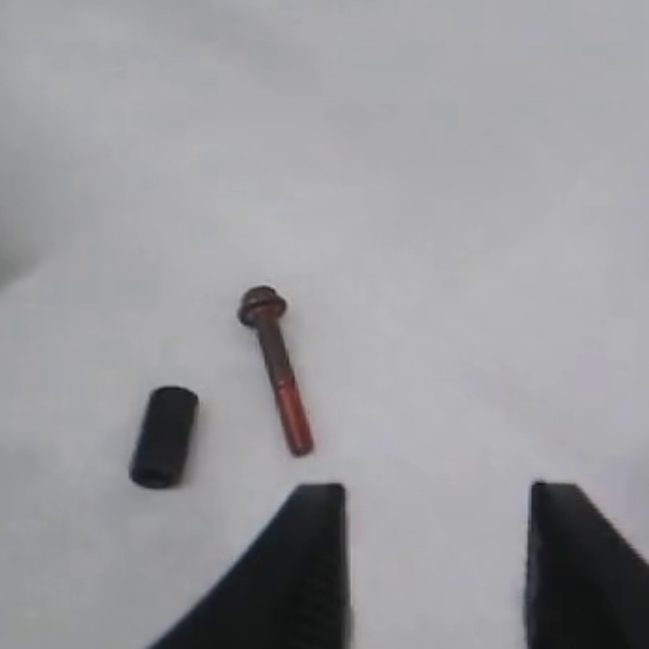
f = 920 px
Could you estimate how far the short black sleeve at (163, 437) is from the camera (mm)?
312 millimetres
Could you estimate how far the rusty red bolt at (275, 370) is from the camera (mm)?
338 millimetres
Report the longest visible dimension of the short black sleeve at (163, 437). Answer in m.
0.036 metres
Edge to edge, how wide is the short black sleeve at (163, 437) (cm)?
1.7 centimetres
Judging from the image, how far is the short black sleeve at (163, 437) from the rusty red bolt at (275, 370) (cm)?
4.7 centimetres
